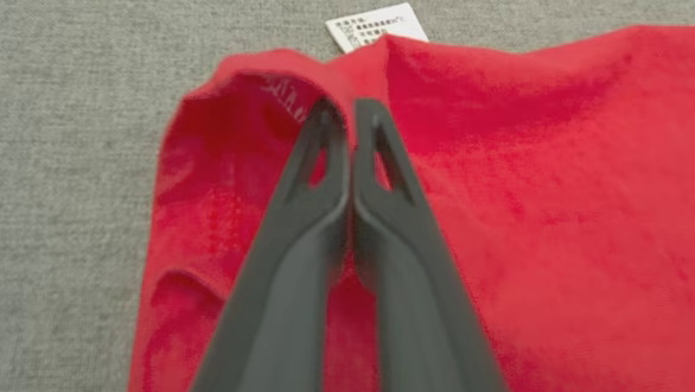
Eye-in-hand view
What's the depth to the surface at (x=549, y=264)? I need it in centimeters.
12.5 centimeters
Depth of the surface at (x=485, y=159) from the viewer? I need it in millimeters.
137 millimeters
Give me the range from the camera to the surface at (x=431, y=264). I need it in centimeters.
7.3 centimeters
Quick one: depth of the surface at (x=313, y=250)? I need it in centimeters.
7.6 centimeters
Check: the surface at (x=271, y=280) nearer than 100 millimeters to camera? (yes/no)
Yes
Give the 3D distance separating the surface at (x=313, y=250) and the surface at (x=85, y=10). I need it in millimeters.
107 millimeters
